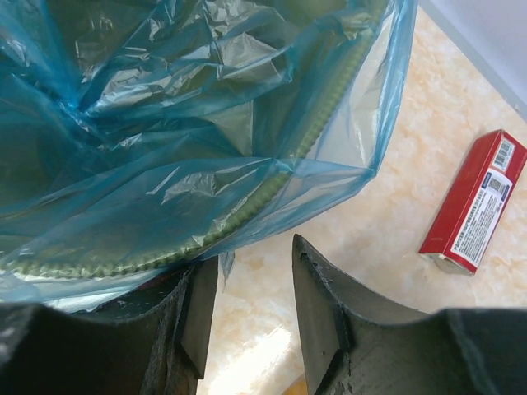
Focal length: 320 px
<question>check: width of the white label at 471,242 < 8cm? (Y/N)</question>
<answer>Y.</answer>
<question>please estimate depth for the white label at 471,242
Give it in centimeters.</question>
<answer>35.9cm.</answer>
